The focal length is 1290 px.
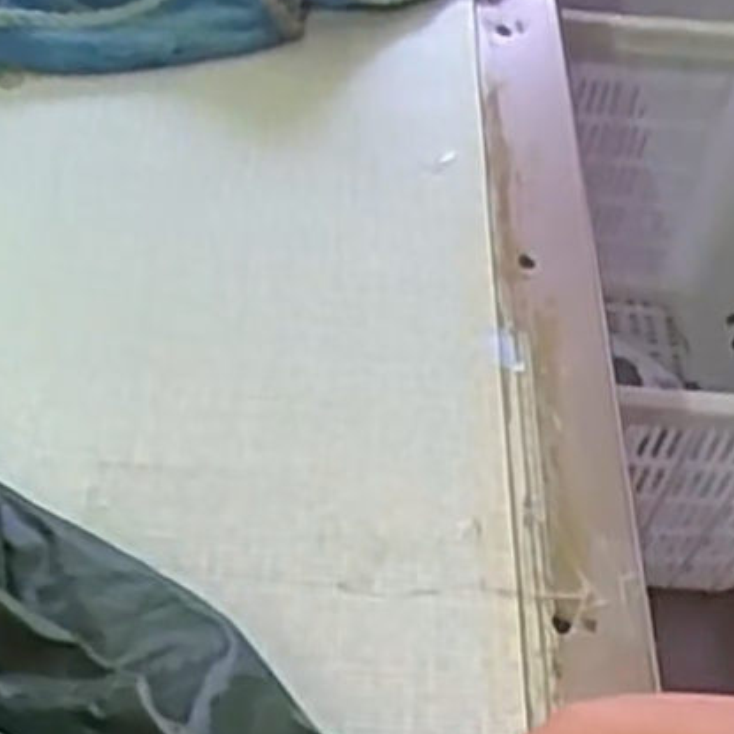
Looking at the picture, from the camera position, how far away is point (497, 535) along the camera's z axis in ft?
1.653

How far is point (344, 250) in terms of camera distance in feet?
1.962

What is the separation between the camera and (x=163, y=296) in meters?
0.560

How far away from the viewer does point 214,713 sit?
39.0 centimetres

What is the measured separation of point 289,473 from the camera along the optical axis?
51.2 cm

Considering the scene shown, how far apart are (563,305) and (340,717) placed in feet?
0.749

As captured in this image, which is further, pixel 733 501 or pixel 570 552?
pixel 733 501

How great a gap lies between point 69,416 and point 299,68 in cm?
25.1

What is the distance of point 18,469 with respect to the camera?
1.660ft

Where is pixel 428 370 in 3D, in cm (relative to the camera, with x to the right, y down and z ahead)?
(2.7, 0.2, 55.9)

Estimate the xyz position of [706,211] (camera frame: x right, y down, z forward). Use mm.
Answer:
(469, -215, 1803)

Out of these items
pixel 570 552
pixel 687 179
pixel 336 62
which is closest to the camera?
pixel 570 552

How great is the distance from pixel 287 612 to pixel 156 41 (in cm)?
33.5

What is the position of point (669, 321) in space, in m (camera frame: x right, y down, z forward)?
(0.421, -0.064, 1.820)

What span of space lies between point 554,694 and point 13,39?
41.5 cm

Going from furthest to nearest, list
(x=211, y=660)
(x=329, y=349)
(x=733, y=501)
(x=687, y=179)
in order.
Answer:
(x=687, y=179)
(x=733, y=501)
(x=329, y=349)
(x=211, y=660)

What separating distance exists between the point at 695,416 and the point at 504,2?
0.550 metres

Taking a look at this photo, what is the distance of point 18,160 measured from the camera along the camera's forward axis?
605 millimetres

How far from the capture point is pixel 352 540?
1.628ft

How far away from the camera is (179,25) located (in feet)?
2.199

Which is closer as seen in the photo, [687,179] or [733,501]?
[733,501]

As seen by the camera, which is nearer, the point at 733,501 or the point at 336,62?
the point at 336,62

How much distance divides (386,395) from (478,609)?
0.106 m
